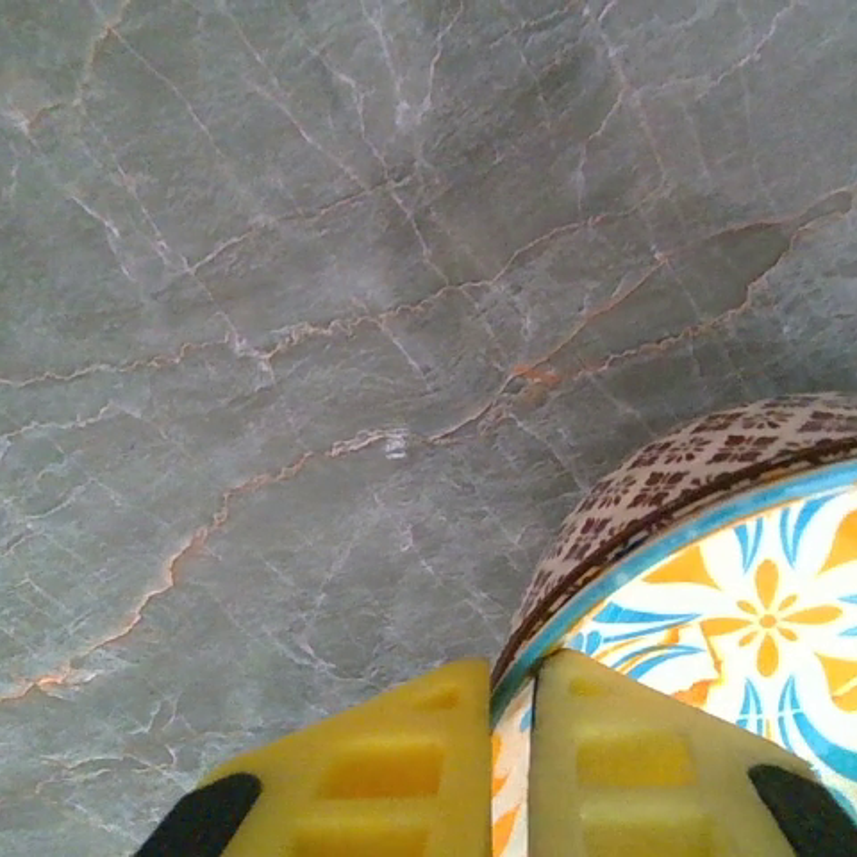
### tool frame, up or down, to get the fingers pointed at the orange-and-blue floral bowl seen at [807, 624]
down

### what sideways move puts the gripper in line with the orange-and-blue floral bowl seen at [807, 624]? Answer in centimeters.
5.9 cm to the right

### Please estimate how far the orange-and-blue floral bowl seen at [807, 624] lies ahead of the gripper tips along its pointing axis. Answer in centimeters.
4.4 cm

